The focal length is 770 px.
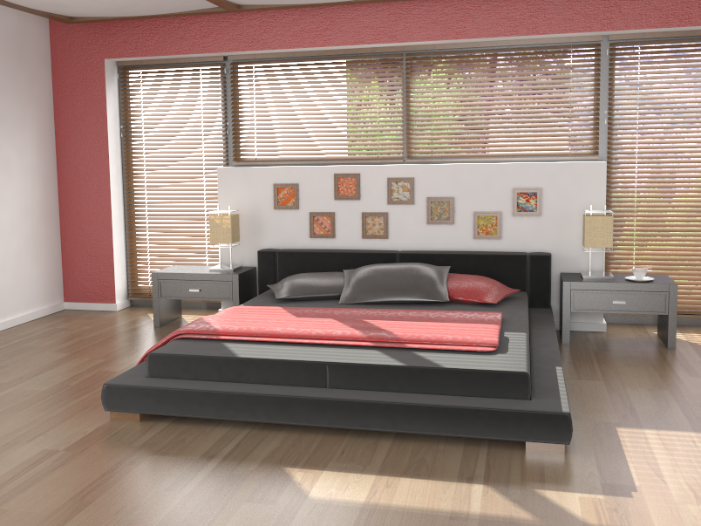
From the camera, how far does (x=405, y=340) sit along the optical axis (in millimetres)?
3897

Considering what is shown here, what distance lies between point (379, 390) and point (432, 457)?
43cm

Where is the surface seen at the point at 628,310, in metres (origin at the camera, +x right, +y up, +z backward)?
(1.80, -0.30, -5.11)

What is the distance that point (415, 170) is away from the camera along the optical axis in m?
5.72

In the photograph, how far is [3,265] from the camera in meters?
5.82

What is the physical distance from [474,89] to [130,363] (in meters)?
3.18

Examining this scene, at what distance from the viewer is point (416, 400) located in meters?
3.44

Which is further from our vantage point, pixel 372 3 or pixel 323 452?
pixel 372 3

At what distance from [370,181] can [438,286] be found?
115 cm

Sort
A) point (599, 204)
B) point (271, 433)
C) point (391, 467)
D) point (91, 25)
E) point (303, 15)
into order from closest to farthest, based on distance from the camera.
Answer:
1. point (391, 467)
2. point (271, 433)
3. point (599, 204)
4. point (303, 15)
5. point (91, 25)

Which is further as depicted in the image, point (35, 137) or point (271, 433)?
point (35, 137)

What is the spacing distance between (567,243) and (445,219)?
0.87 metres

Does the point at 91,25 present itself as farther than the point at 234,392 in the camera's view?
Yes

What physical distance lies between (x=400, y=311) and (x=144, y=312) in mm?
2737

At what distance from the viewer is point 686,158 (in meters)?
5.56

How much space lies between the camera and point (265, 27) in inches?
233

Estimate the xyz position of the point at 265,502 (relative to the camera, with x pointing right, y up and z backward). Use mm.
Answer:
(-314, -883, -2867)

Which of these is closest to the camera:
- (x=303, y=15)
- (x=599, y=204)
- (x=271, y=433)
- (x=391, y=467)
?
(x=391, y=467)

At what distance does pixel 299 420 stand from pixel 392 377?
1.53ft

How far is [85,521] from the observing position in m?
2.72

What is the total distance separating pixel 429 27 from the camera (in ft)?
18.5

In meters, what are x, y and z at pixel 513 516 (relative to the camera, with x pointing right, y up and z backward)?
(0.57, -0.89, -2.75)

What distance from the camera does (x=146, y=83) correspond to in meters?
6.44
